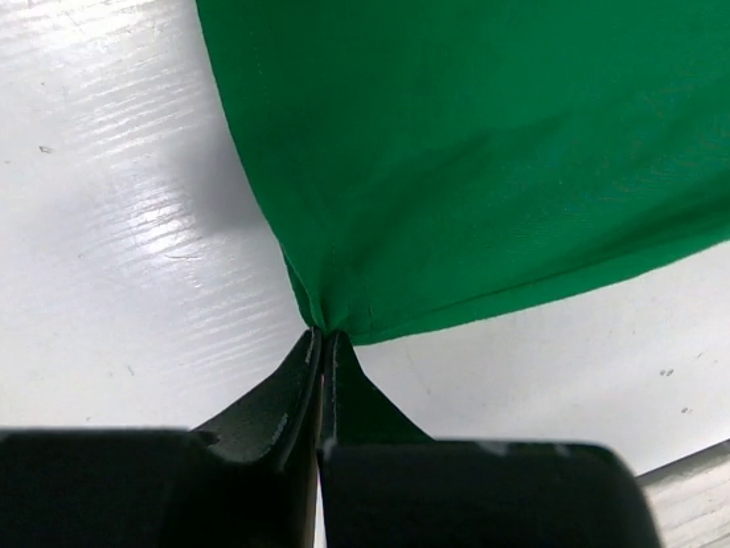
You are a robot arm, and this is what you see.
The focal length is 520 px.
* **the green cloth at (x=492, y=144) distance to camera:** 19 centimeters
* **the spot at pixel (x=482, y=355)/the spot at pixel (x=11, y=182) closer to camera:** the spot at pixel (x=11, y=182)
* **depth at the spot at pixel (x=181, y=152):** 17 centimeters
* **the spot at pixel (x=404, y=426) camera depth:** 8 centimeters
* **3D distance between the spot at pixel (x=404, y=426) and the green cloth at (x=492, y=144):** 14 centimeters
